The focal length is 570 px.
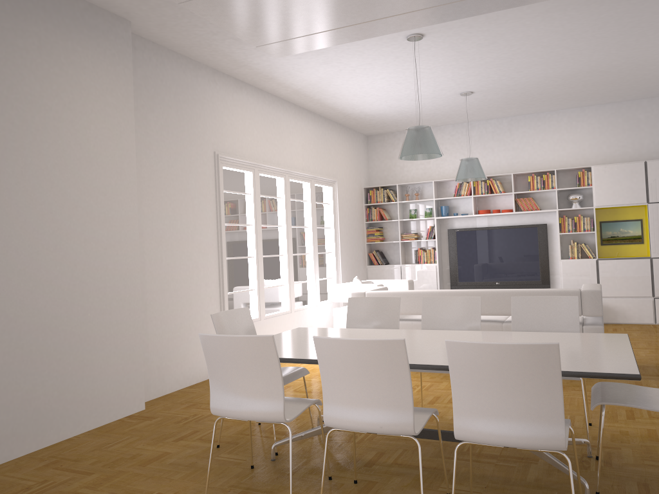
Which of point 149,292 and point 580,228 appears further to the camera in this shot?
point 580,228

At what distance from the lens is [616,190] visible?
881 cm

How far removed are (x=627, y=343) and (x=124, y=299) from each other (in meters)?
3.86

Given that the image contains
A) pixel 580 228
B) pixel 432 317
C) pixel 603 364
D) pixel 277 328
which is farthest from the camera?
pixel 580 228

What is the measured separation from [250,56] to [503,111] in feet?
16.2

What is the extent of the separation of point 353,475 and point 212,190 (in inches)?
153

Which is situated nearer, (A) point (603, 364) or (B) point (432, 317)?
(A) point (603, 364)

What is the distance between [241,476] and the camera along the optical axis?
3451 millimetres

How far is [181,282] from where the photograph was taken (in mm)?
5895

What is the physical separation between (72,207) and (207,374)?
99.5 inches

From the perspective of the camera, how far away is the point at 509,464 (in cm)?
346

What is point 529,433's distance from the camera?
2.44 meters

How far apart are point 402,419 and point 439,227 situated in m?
7.79

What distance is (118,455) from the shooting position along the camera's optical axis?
392 centimetres

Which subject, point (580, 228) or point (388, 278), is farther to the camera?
point (388, 278)

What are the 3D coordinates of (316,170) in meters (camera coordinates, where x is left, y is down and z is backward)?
(0.20, -1.00, -8.90)

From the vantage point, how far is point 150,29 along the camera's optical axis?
5.39m

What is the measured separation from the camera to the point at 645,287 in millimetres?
8643

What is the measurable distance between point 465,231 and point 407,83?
11.3 feet

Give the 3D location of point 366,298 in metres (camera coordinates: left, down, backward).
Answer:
(-0.32, 0.55, -4.92)

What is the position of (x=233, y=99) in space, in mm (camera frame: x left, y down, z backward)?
(1167, -1646, -6919)

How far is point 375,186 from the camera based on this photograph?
414 inches

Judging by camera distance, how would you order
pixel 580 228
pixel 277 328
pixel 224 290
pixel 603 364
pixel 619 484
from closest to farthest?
pixel 603 364
pixel 619 484
pixel 224 290
pixel 277 328
pixel 580 228
